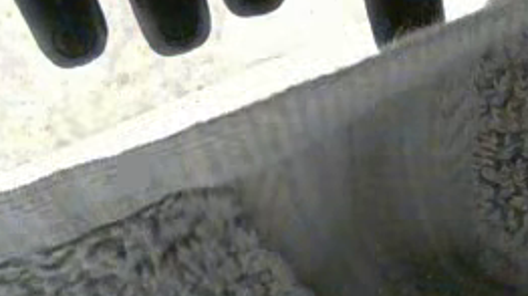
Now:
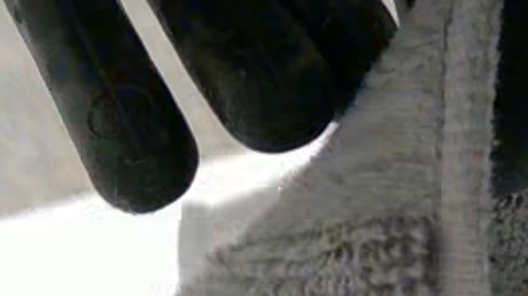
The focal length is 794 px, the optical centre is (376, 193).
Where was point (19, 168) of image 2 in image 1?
out of view
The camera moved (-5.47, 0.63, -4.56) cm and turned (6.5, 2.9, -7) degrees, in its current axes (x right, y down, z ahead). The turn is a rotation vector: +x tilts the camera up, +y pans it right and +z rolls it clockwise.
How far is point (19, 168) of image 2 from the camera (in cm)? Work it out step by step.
Same point in image 1: out of view, so can't triangulate
Depth by eye ~ 58.1 cm
